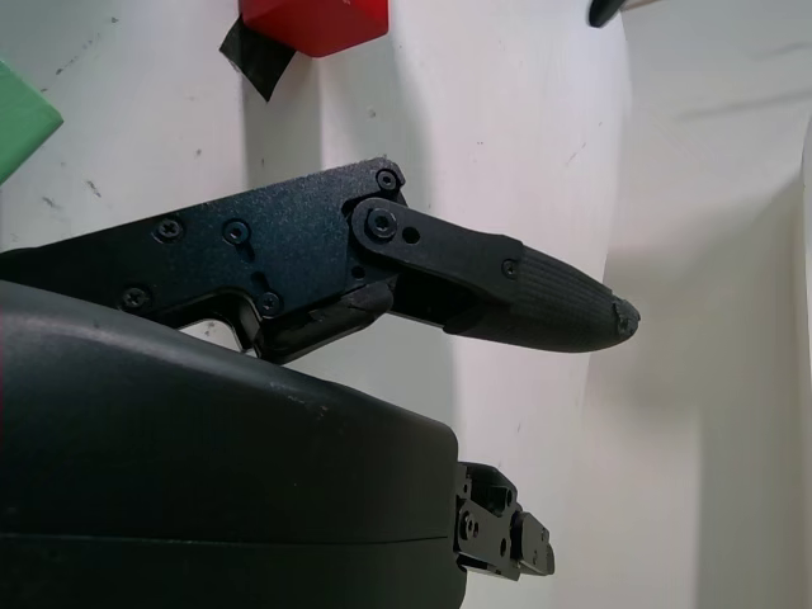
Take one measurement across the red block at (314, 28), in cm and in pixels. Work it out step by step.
Physical size ≈ 6.2 cm
Opposite edges: (250, 28), (387, 28)
Size in pixels = 387 - 250 = 137 px
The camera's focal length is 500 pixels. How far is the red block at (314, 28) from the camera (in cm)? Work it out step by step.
Distance = focal length · physical size / size in pixels = 500 · 6.2 / 137 = 22.6 cm
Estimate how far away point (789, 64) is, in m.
0.881
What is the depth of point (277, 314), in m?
0.079
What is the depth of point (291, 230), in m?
0.082
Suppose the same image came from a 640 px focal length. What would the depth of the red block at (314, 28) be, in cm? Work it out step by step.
Distance = focal length · physical size / size in pixels = 640 · 6.2 / 137 = 29.0 cm
